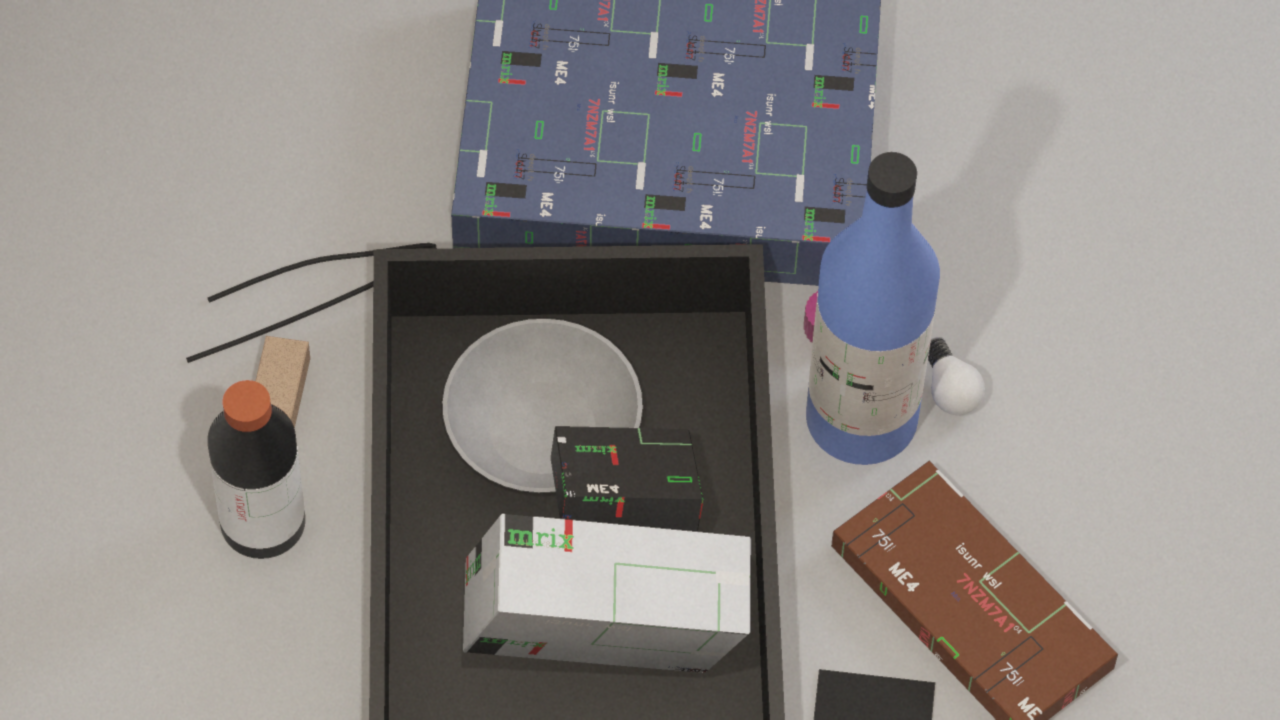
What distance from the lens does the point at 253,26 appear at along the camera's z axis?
2897mm

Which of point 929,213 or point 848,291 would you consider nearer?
point 848,291

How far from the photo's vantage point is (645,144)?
2.783 m

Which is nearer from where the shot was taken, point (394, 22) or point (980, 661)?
point (980, 661)

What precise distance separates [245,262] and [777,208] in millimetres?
368

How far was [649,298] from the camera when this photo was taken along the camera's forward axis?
9.059 feet

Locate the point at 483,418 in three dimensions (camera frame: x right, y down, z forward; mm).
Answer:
(-105, 39, 2726)

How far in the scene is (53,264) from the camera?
279.4cm

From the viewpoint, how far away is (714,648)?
8.410ft

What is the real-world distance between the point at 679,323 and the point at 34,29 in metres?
0.517

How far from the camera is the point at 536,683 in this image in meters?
2.635

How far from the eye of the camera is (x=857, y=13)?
284.1 cm

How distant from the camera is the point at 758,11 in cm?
284.1

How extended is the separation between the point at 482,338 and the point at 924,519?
12.58 inches

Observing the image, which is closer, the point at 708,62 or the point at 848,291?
the point at 848,291

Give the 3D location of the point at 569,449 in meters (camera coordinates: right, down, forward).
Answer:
(-0.045, 0.058, 2.624)

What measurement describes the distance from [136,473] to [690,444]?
0.375m

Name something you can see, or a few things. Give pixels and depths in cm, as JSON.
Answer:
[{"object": "box", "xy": [973, 599], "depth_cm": 264.8}, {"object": "bottle", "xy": [873, 324], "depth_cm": 256.7}]
